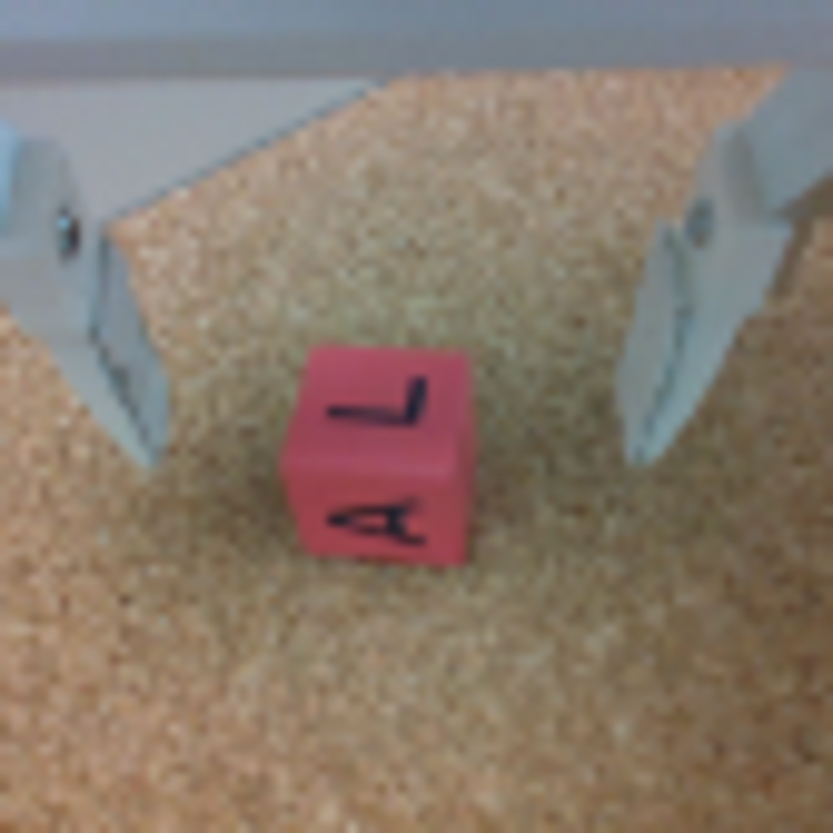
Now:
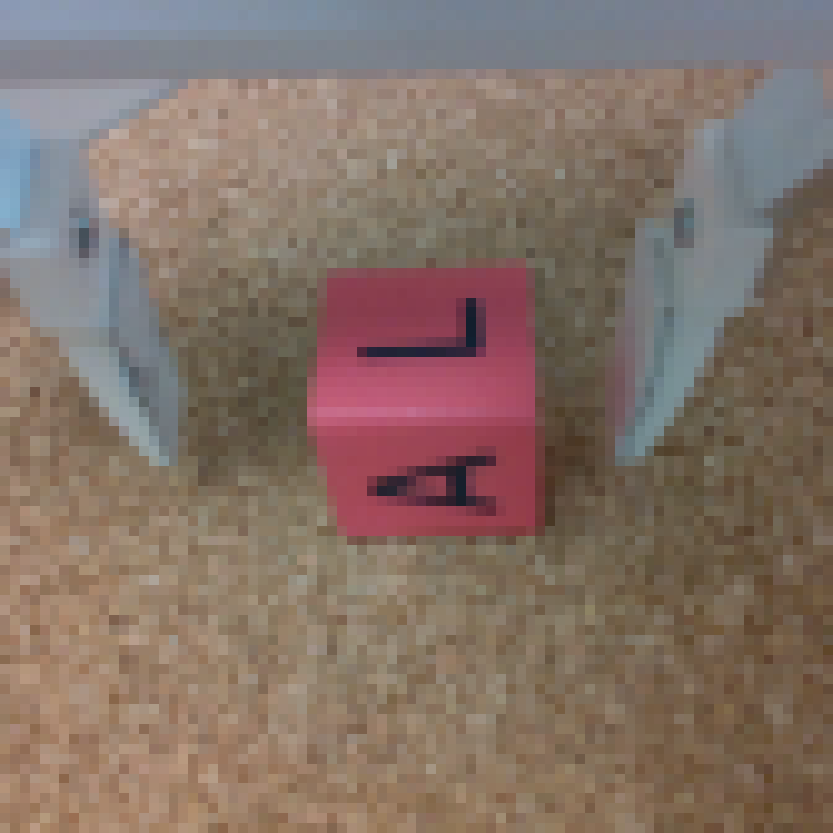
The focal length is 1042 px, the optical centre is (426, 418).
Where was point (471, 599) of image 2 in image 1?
[400, 613]
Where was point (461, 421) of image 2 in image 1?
[396, 473]
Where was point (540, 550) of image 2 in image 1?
[460, 580]
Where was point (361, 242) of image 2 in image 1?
[364, 310]
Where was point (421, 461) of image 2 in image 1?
[367, 500]
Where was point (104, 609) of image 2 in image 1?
[114, 589]
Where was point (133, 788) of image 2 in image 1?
[118, 731]
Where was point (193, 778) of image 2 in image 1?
[163, 728]
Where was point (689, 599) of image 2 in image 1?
[571, 632]
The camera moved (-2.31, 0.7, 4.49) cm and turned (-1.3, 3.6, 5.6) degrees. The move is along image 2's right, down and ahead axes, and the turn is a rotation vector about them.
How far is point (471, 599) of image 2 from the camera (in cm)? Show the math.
Same point in image 1: (400, 613)
Lens distortion: small
With the camera's turn undone = (400, 613) rotated by (1.3, -3.6, -5.6) degrees = (353, 594)
Disparity in x = 353 - 471 = -118 px
Pixels from centre = 353 - 426 = -73 px
Depth = (focal length × move right - pixels from centre × move ahead) / disparity = (1042 × (-2.31) - (-73) × 4.49) / (-118) = (-2407.02 - (-327.77)) / (-118) = -2079.25 / (-118) = 17.6 cm
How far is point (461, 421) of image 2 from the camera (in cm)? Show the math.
Same point in image 1: (396, 473)
Lens distortion: small
With the camera's turn undone = (396, 473) rotated by (1.3, -3.6, -5.6) degrees = (335, 455)
Disparity in x = 335 - 461 = -126 px
Pixels from centre = 335 - 426 = -91 px
Depth = (focal length × move right - pixels from centre × move ahead) / disparity = (1042 × (-2.31) - (-91) × 4.49) / (-126) = (-2407.02 - (-408.59)) / (-126) = -1998.43 / (-126) = 15.9 cm
